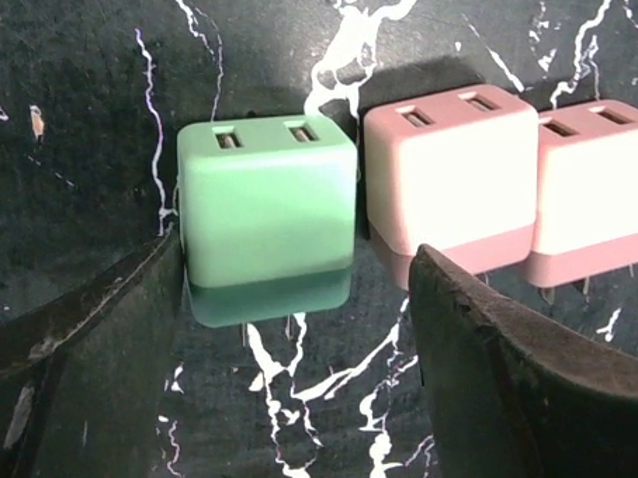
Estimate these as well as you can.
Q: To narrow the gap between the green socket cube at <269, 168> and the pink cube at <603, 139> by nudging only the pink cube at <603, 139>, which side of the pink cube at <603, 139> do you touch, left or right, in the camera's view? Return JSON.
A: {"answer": "right"}
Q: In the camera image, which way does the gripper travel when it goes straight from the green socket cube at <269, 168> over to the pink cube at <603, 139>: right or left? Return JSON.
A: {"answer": "right"}
